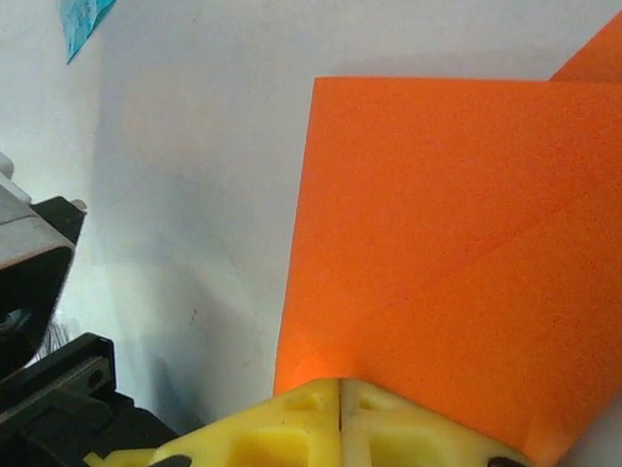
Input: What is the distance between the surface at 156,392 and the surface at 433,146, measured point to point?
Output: Approximately 15.6 cm
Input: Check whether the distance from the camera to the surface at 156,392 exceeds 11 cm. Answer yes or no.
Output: Yes
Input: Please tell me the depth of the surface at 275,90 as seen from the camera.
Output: Approximately 12.2 cm
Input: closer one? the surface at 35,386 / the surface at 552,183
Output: The surface at 552,183
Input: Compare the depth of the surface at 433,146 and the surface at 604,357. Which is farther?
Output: The surface at 433,146
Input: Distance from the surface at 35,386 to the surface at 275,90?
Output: Approximately 11.2 cm
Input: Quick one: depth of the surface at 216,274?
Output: Approximately 14.9 cm
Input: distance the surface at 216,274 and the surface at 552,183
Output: Approximately 10.6 cm
